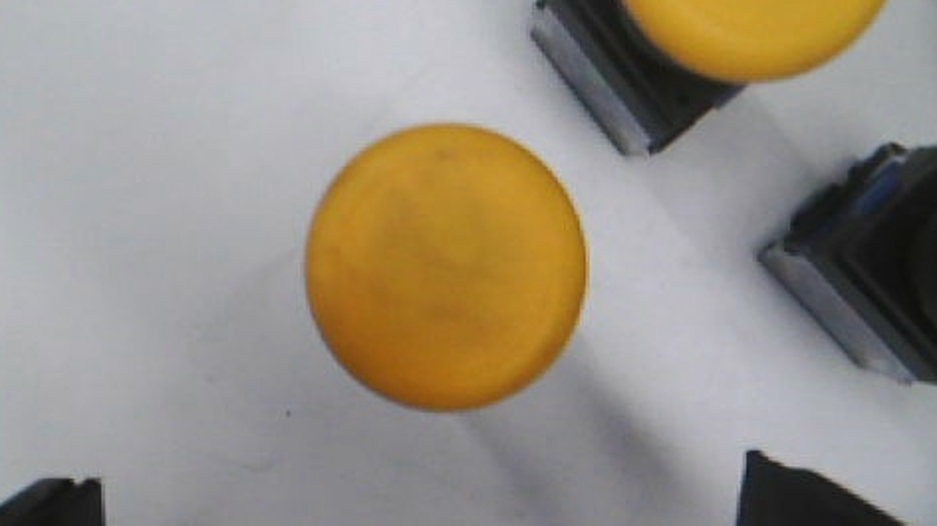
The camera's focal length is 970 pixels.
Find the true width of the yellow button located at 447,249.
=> Approx. 0.038 m
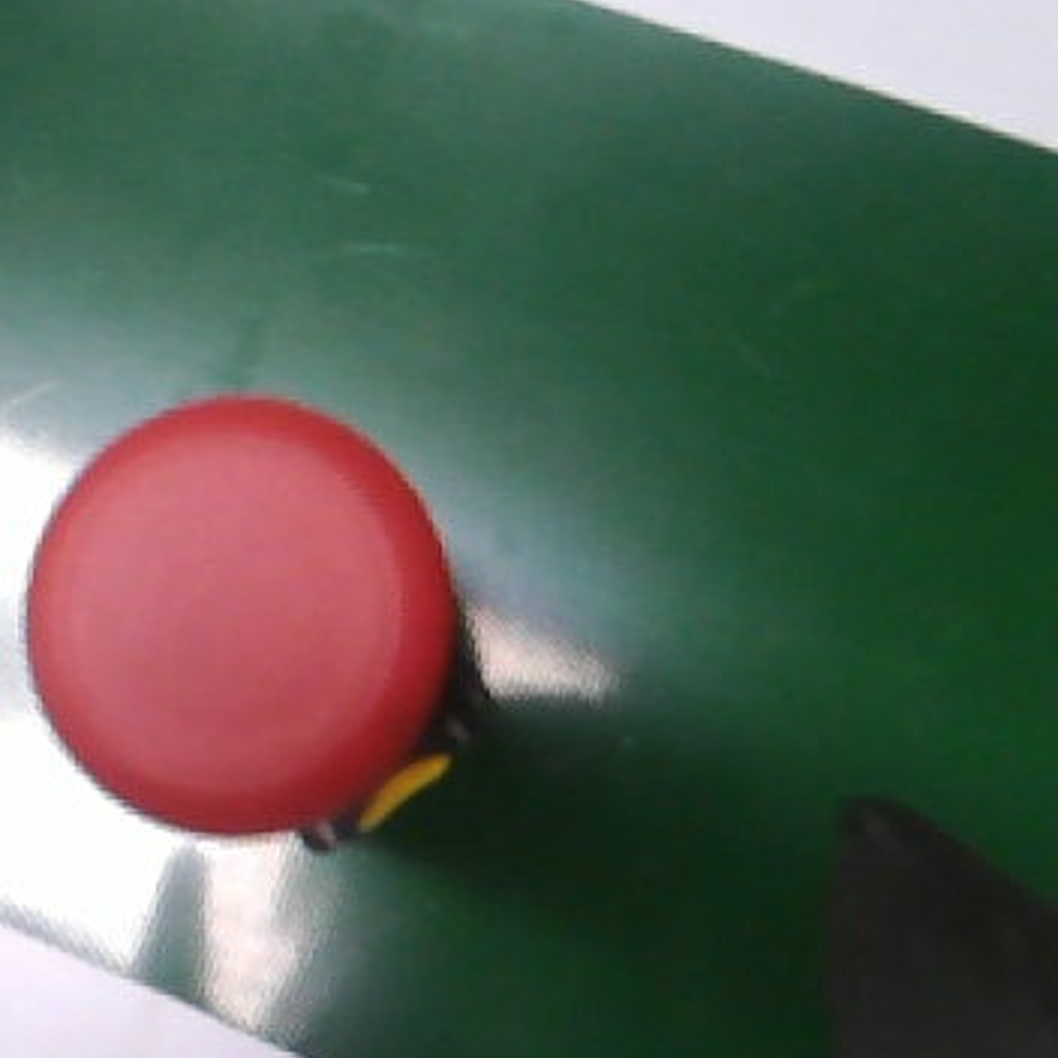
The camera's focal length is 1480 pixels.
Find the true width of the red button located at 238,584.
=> Approx. 0.032 m
